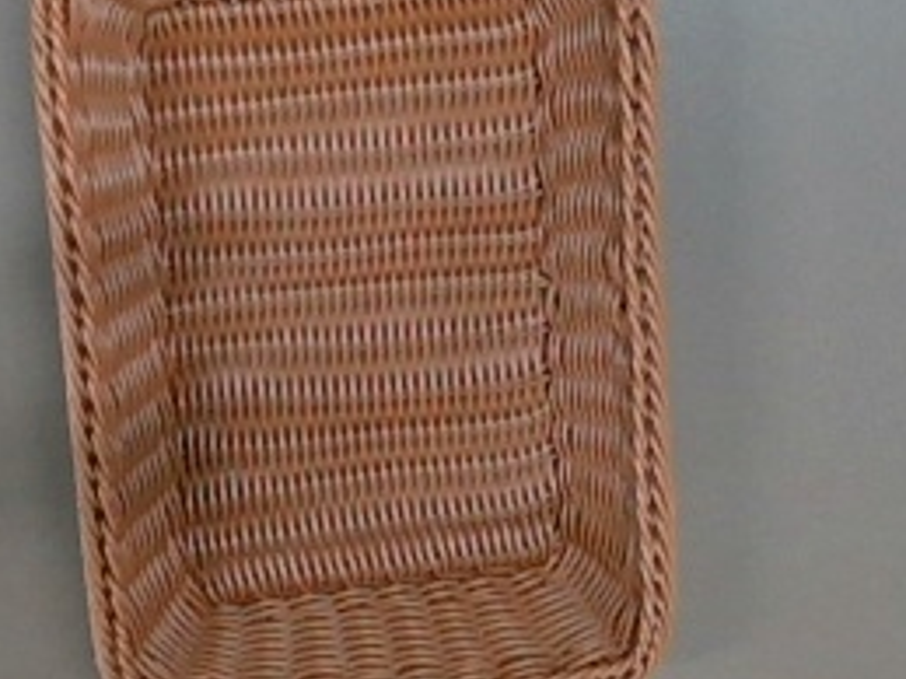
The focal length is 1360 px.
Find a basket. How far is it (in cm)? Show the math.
Pixel: (348, 127)
Endpoints: (65, 333), (657, 281)
Apparent size = √((657 − 65)² + (333 − 281)²) = 594 px
Actual size ≈ 23.9 cm
Distance = focal length × actual size / apparent size = 1360 × 23.9 / 594 = 54.7 cm
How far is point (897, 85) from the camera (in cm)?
58.7
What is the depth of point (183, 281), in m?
0.604
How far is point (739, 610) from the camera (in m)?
0.624
